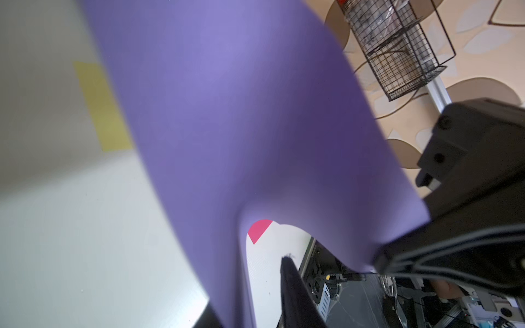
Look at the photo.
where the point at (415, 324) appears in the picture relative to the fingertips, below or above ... Below.
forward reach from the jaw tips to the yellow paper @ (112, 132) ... 21 cm.
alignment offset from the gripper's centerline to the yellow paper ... Left by 23 cm, up by 0 cm.
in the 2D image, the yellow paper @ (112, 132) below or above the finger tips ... Above.
